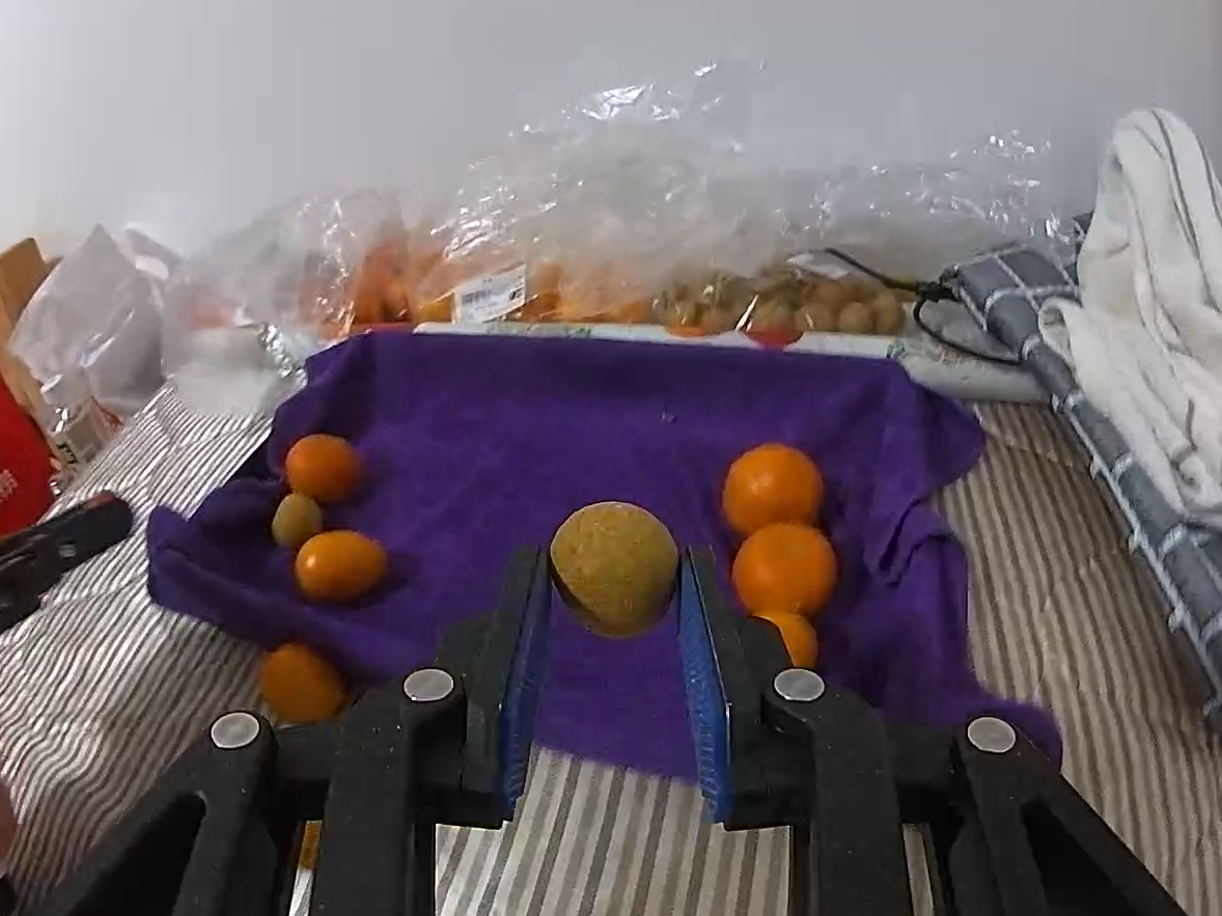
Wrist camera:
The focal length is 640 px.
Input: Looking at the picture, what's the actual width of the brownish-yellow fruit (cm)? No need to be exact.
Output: 2 centimetres
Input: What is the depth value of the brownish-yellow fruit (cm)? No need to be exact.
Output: 11 centimetres
